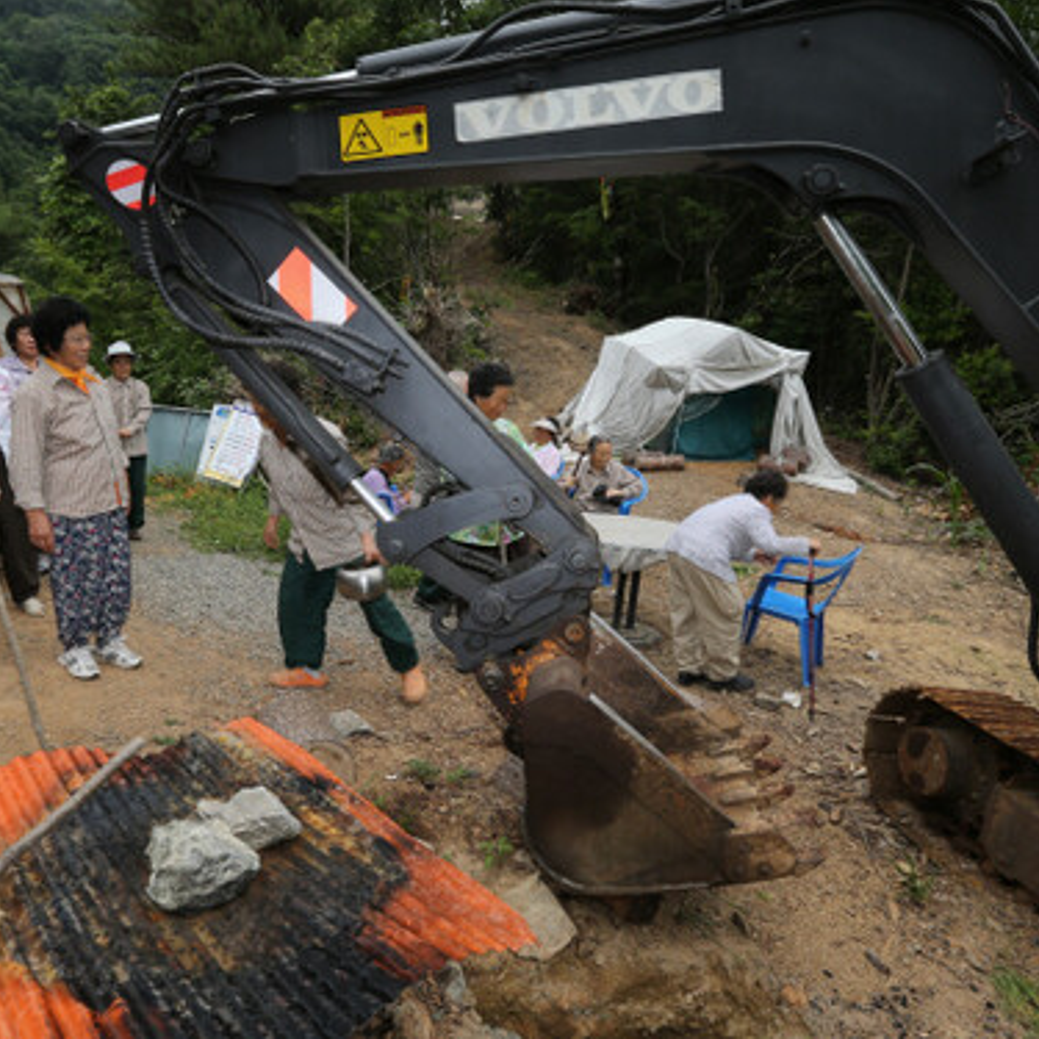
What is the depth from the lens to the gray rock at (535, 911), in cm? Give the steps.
Edge pixels: (518, 877), (549, 959)
Physical size across the view ≈ 28.7 cm
Size in the image = √((549 − 518)² + (959 − 877)²) = 88 px
Focal length ≈ 760 px
Distance = focal length × physical size / size in the image = 760 × 28.7 / 88 = 247.9 cm
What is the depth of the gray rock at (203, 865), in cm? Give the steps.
Edge pixels: (147, 865), (261, 865)
Physical size across the view ≈ 33.0 cm
Size in the image = 261 − 147 = 114 px
Distance = focal length × physical size / size in the image = 760 × 33.0 / 114 = 220.0 cm
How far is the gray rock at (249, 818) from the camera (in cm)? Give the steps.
Edge pixels: (196, 806), (301, 832)
Physical size across the view ≈ 34.8 cm
Size in the image = √((301 − 196)² + (832 − 806)²) = 108 px
Distance = focal length × physical size / size in the image = 760 × 34.8 / 108 = 244.9 cm
